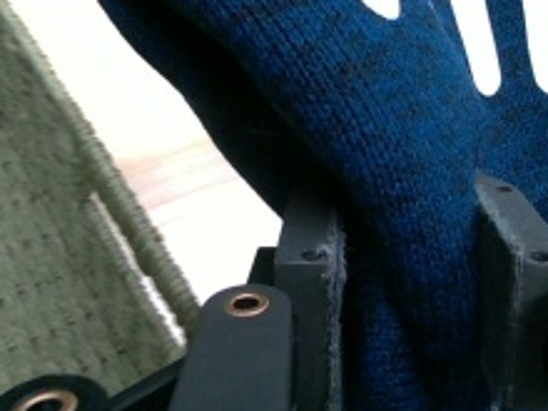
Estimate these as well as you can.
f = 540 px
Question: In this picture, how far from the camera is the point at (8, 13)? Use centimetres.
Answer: The camera is 23.3 centimetres from the point at (8, 13).

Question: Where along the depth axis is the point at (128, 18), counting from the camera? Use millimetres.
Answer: 98 millimetres.

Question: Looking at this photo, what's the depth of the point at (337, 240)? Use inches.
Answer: Looks like 3.4 inches.

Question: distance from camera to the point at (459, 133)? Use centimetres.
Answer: Depth: 8.7 centimetres.

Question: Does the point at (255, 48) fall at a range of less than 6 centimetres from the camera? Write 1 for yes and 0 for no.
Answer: 0

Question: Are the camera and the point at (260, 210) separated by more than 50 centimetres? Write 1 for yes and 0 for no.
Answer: 0

